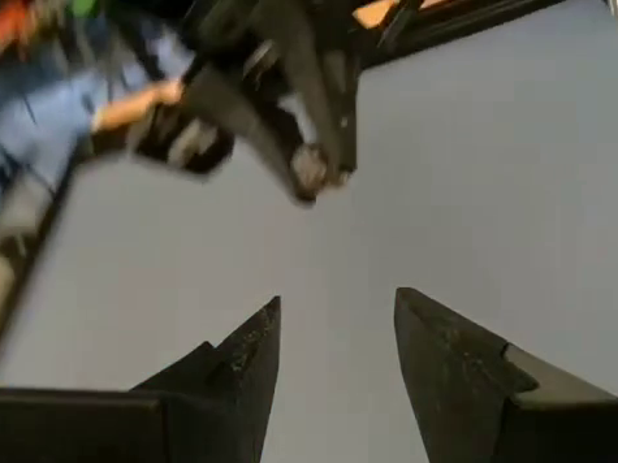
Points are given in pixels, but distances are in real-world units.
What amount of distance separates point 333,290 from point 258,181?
0.605 ft

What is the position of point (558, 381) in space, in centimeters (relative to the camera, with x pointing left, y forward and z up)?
(-3.6, 6.3, -2.2)

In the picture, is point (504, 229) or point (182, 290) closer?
point (504, 229)

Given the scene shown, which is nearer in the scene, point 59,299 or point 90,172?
point 59,299

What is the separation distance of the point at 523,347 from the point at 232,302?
24.2 cm

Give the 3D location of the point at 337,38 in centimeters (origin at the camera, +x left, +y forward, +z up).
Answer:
(-1.3, 19.2, 8.7)

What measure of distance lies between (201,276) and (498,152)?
1.020 feet

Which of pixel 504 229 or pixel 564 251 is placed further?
pixel 504 229

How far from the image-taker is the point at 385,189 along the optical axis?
41.5 centimetres

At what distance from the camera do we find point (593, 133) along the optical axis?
374 millimetres

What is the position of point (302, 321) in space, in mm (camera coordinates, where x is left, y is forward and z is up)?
(6, 356, -77)

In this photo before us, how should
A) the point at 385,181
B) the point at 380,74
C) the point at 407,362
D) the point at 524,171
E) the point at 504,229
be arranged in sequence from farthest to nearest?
the point at 380,74
the point at 385,181
the point at 524,171
the point at 504,229
the point at 407,362

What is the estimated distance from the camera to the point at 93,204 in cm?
58.4

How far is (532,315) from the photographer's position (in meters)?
0.30

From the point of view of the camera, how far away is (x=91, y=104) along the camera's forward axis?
126.58 inches

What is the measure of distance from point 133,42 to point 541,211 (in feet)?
8.09

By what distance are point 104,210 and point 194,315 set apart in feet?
0.86

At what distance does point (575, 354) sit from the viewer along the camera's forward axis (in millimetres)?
275

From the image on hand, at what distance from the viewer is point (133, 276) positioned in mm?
464

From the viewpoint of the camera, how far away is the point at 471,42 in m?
0.51

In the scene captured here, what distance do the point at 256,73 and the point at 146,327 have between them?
29.9cm

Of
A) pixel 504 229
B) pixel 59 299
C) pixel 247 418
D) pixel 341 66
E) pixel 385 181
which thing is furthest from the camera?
pixel 59 299

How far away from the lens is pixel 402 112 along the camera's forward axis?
475 mm
